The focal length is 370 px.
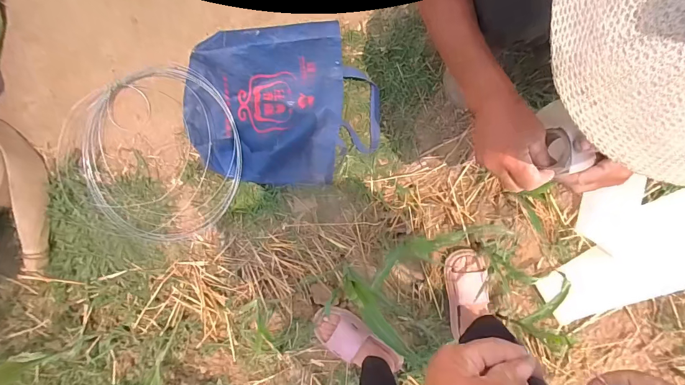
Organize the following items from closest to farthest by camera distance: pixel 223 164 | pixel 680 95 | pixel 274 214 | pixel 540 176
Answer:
pixel 680 95 → pixel 540 176 → pixel 223 164 → pixel 274 214

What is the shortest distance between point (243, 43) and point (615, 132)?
71.4 centimetres

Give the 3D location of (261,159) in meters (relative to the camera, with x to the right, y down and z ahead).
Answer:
(-0.190, -0.078, 0.865)

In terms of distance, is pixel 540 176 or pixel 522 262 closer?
pixel 540 176

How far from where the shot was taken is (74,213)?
913mm

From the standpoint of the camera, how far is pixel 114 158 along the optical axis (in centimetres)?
90.8

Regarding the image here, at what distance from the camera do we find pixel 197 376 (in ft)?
3.24

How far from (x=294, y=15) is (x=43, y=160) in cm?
71.3

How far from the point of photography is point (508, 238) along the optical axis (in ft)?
3.15

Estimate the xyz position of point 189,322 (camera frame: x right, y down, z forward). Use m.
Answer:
(-0.404, 0.345, 0.981)

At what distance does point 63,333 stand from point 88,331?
7.5cm

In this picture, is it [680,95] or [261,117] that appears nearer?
[680,95]

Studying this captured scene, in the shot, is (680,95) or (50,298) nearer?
(680,95)

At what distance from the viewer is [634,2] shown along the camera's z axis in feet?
0.81

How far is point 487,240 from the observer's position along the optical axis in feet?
2.94

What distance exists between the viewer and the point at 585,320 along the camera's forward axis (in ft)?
3.20

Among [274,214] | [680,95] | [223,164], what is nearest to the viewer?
[680,95]

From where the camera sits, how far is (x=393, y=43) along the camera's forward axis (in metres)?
0.87

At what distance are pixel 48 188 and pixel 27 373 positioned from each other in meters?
0.50

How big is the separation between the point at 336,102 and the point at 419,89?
20.6cm

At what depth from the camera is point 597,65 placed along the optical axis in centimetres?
26.7

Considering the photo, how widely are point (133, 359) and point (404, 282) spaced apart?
0.76 meters

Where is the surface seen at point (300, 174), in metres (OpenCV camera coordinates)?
(-0.102, -0.045, 0.899)
